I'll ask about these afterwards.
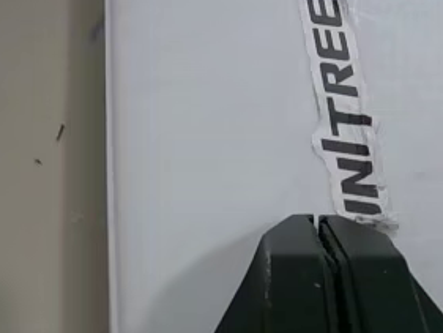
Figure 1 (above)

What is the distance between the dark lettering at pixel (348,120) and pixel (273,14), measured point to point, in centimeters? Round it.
approx. 3 cm
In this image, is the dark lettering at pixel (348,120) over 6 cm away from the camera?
yes
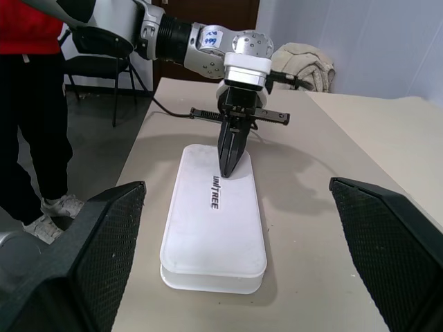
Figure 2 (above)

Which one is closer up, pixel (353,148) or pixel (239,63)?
pixel (239,63)
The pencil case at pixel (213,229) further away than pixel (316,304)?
yes
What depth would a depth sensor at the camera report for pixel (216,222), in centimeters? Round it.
approx. 26 cm
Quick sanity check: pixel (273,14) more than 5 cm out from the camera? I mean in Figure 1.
yes
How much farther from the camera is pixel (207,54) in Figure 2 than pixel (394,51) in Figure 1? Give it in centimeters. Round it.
21 cm
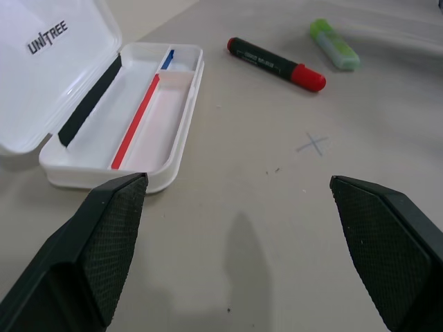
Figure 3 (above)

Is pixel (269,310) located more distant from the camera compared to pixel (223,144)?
no
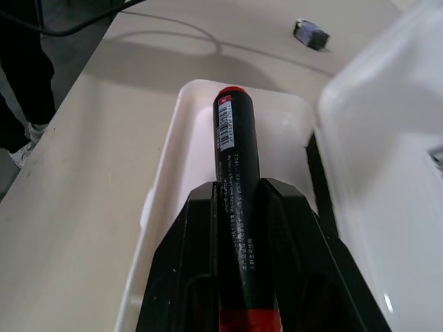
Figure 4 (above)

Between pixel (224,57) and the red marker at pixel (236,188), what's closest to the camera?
the red marker at pixel (236,188)
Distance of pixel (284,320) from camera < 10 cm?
yes
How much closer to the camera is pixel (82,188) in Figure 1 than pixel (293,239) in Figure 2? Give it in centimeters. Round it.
15 cm
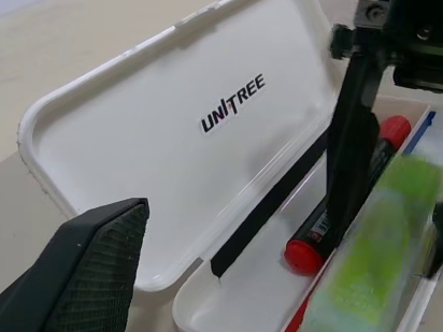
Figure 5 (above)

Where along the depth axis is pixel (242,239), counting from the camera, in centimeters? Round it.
approx. 20 cm
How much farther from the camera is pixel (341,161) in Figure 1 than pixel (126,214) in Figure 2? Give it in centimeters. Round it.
2 cm
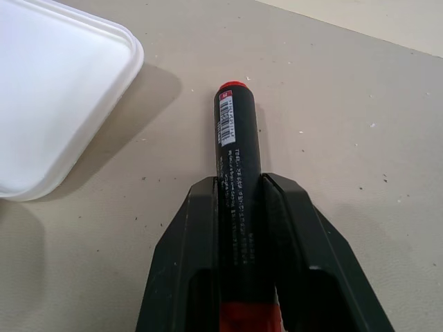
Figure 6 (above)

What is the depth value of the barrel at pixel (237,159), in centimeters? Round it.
approx. 10 cm
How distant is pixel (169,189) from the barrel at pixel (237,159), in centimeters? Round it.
approx. 3 cm
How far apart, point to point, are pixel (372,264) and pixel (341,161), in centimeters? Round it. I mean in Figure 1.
approx. 3 cm
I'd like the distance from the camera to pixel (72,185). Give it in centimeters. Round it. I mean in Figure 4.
approx. 14 cm
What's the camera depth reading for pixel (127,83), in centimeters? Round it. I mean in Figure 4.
approx. 19 cm
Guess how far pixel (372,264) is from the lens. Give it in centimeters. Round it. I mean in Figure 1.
approx. 7 cm
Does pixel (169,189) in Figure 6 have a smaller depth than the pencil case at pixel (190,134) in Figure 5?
yes
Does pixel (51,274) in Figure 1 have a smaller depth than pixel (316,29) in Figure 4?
yes
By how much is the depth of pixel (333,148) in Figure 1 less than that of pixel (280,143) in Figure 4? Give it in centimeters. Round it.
7 cm
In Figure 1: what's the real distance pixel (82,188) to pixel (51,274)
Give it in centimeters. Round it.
approx. 2 cm
